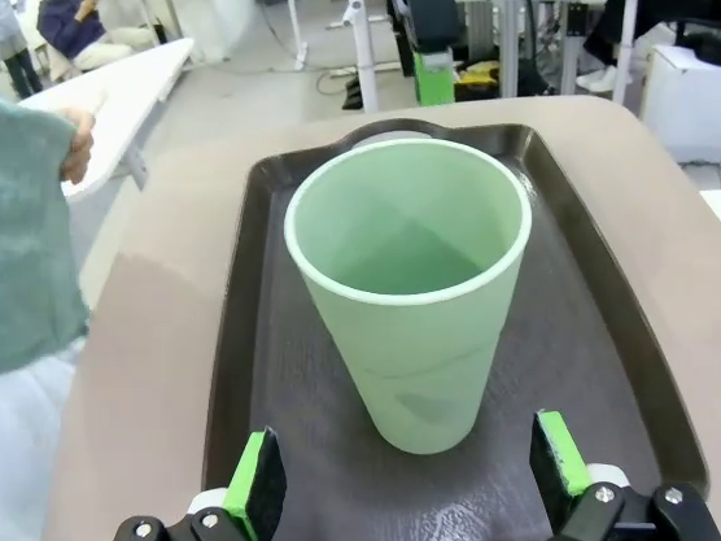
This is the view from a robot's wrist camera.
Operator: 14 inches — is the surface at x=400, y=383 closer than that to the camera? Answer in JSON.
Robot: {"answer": true}
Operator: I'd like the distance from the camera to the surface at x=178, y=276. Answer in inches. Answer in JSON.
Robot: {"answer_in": 15.7}
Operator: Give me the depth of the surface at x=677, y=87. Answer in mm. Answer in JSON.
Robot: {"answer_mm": 1540}
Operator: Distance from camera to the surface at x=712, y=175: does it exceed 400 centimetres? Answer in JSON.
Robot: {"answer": false}
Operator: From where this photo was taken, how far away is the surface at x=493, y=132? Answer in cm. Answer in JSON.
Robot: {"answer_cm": 44.7}
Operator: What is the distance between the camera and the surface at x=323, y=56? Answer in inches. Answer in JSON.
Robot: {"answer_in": 115.3}
